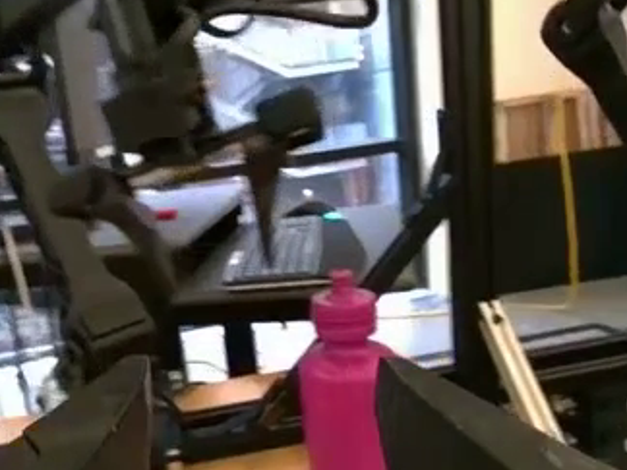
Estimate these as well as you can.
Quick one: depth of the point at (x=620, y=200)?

2.931 m, roughly.

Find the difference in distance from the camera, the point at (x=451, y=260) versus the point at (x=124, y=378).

Estimated 0.522 m.

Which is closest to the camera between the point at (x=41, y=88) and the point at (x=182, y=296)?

The point at (x=41, y=88), by the look of it.

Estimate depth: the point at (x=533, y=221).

Roughly 2.951 m.

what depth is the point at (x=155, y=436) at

Approximately 0.570 m.

